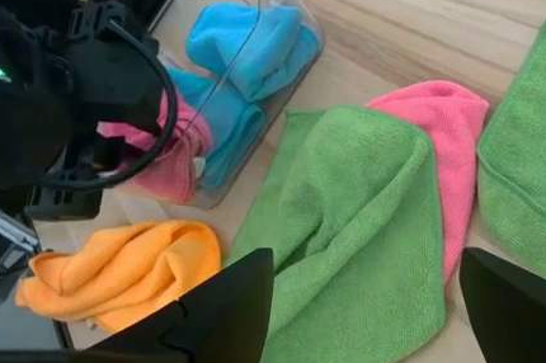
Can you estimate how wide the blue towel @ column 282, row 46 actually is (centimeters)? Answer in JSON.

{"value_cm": 8}

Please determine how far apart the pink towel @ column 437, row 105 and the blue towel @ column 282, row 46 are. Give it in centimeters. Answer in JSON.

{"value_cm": 17}

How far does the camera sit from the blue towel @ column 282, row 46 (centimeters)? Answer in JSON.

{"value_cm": 38}

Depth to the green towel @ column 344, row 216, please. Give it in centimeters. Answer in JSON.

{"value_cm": 31}

